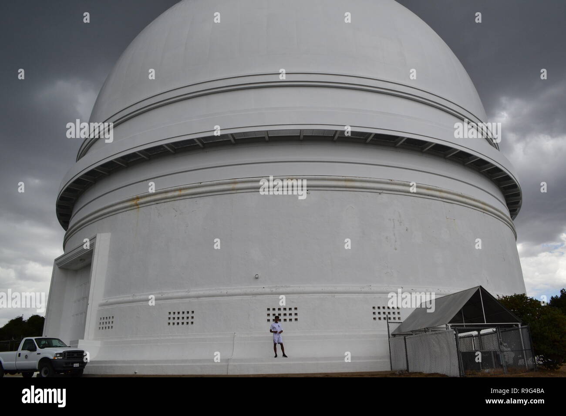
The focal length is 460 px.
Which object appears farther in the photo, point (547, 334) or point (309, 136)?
point (309, 136)

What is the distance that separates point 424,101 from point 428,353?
11835 mm

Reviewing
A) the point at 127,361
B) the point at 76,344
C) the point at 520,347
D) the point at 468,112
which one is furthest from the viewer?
the point at 468,112

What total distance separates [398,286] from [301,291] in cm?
336

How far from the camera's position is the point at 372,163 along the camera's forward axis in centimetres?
1731

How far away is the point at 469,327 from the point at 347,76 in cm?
1124

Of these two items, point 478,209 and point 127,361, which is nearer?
point 127,361

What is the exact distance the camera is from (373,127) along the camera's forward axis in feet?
55.5

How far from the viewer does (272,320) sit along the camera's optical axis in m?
14.9

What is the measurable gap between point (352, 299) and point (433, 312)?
9.67ft

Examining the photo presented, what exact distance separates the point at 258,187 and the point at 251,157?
1274 mm

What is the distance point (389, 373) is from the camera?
41.5ft

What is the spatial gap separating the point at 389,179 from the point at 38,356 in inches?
519

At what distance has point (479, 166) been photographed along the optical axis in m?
19.9

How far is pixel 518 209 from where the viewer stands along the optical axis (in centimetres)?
2484

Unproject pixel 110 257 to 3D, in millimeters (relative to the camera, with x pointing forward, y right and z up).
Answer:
(18328, -6883, -1970)

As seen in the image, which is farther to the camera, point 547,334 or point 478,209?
point 478,209

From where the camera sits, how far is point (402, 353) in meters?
13.2

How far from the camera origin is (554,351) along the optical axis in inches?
482

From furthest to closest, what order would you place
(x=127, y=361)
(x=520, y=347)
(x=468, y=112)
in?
(x=468, y=112)
(x=127, y=361)
(x=520, y=347)

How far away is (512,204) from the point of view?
2422 centimetres

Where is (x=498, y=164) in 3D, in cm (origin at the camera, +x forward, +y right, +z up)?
(1977, 926, 186)

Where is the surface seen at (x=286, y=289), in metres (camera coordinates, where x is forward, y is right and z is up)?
(15.20, 0.11, -2.70)
